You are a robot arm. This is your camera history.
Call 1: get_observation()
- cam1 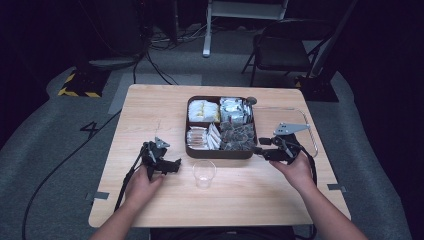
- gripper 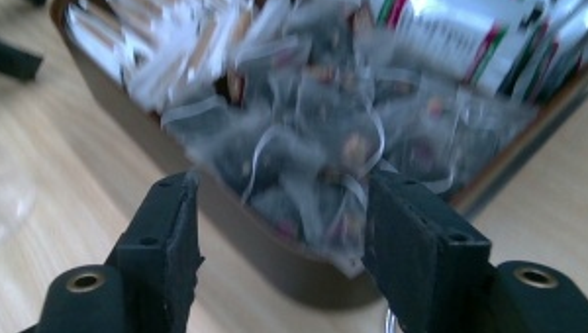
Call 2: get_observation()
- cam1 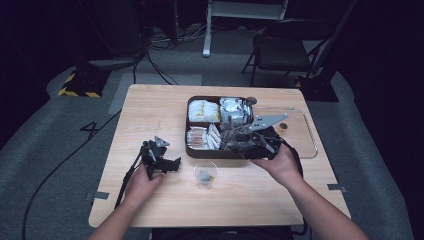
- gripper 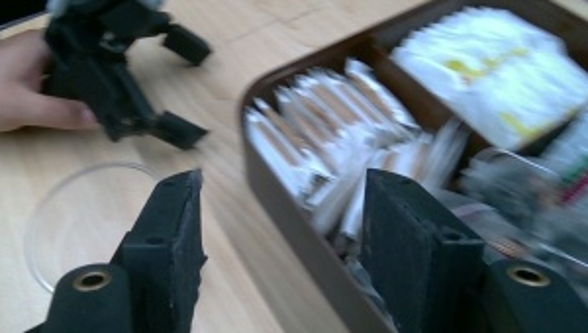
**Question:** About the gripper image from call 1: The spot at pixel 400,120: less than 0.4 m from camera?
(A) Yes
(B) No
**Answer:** (A)

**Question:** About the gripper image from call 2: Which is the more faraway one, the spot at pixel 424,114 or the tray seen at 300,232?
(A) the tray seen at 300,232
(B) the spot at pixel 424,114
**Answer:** (B)

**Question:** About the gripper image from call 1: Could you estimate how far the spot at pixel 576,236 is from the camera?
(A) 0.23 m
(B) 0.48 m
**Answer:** (A)

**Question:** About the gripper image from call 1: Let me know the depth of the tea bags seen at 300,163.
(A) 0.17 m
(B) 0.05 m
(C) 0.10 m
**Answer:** (A)

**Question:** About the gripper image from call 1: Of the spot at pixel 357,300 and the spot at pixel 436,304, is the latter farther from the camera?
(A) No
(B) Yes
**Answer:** (A)

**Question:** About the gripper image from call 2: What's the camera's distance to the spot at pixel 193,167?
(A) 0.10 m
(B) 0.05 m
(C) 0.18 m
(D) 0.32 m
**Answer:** (D)

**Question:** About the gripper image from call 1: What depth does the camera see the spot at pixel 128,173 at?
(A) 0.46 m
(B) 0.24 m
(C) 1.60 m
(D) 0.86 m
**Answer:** (B)

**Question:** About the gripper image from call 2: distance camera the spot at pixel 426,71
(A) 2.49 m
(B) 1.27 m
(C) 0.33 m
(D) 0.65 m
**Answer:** (C)

